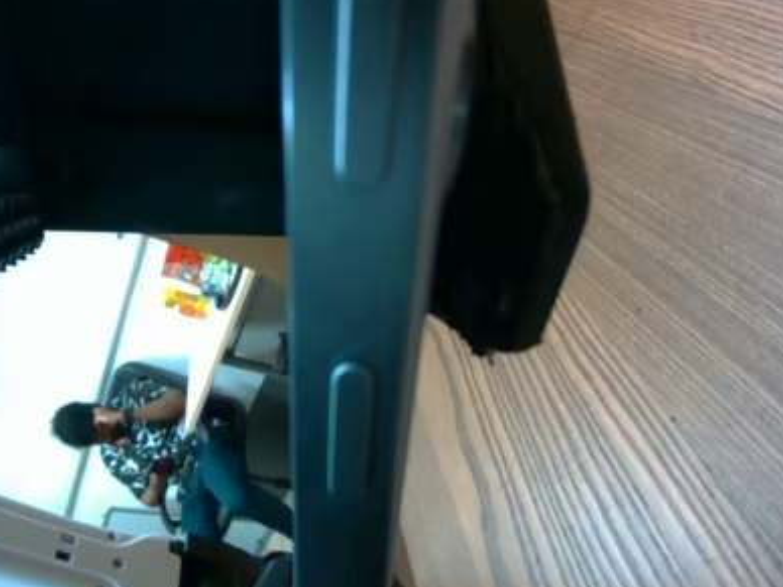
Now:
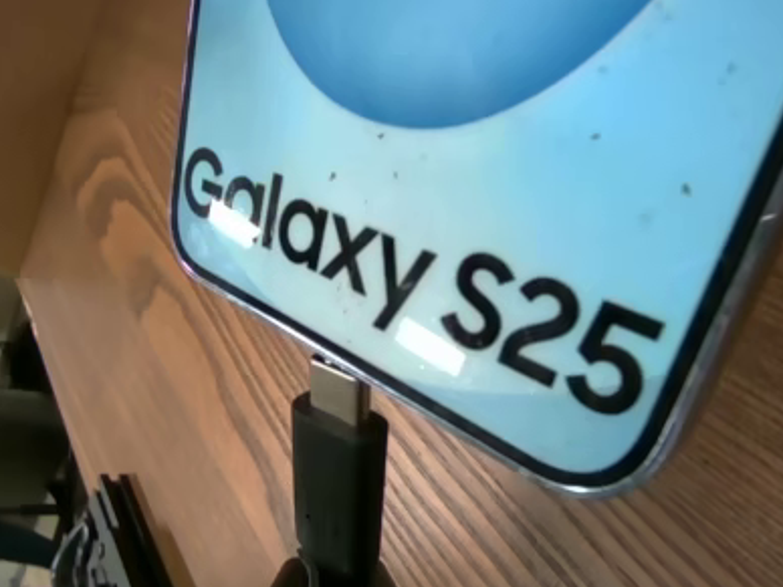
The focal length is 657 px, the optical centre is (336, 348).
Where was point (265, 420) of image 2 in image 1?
[489, 453]
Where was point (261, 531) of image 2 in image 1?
[472, 543]
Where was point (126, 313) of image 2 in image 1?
hidden
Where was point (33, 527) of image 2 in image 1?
[282, 498]
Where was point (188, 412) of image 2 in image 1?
[429, 433]
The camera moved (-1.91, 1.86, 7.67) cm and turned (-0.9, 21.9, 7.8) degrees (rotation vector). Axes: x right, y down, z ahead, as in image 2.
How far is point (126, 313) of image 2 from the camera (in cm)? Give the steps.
In image 1: hidden, so can't triangulate
Depth by eye ≈ 48.7 cm
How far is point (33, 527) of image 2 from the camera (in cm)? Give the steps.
In image 1: (282, 498)
Lens distortion: small
Without the rotation = (282, 498) rotated by (0.9, -21.9, -7.8) degrees = (33, 527)
Parallax in x = 33 - 33 = 0 px, too small to triangulate
Depth by eye ≈ 241.8 cm
